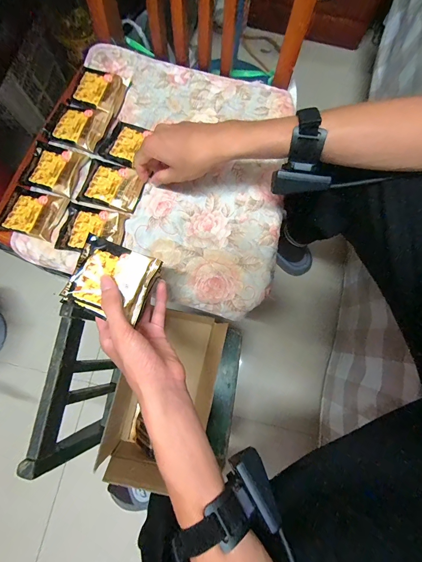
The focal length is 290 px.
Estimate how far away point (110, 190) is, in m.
0.446
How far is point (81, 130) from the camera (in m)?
0.465
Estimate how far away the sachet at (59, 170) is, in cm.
45.1
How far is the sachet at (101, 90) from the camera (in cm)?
48.9
